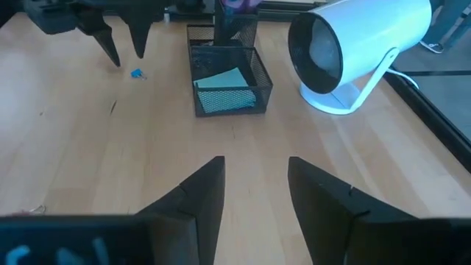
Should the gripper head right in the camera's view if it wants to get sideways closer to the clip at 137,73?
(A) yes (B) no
(B)

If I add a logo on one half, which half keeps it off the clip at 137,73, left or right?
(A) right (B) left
(A)

